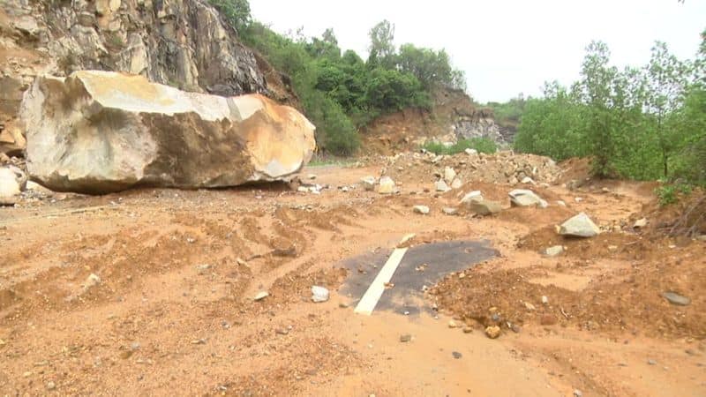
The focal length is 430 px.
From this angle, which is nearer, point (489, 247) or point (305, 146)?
point (489, 247)

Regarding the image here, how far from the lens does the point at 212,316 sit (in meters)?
3.29

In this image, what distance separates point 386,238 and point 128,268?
10.7 feet

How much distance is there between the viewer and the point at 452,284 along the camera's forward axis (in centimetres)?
405

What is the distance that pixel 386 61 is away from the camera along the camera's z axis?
42.5 metres

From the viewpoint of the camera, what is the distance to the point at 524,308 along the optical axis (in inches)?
133

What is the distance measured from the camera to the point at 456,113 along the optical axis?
4428 centimetres

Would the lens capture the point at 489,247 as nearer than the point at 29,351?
No

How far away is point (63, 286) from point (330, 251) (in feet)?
8.80

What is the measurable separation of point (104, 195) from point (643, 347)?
7.56 metres

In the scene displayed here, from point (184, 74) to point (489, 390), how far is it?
2246 centimetres

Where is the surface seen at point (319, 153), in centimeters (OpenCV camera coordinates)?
(-228, -313, 2972)

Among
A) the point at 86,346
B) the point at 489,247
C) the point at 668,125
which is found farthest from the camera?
the point at 668,125

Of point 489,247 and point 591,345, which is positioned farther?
point 489,247

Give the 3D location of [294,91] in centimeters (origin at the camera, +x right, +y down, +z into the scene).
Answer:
(-434, -792, 3188)

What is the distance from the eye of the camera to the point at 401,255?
203 inches

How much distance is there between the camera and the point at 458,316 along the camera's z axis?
3426 millimetres

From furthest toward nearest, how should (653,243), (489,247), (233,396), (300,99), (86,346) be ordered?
(300,99), (489,247), (653,243), (86,346), (233,396)

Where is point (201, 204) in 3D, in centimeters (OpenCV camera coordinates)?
(-248, 9, 708)

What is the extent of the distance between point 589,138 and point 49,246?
11.4m

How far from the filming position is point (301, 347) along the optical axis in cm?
286

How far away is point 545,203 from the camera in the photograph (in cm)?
801

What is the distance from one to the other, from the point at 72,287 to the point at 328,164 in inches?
756
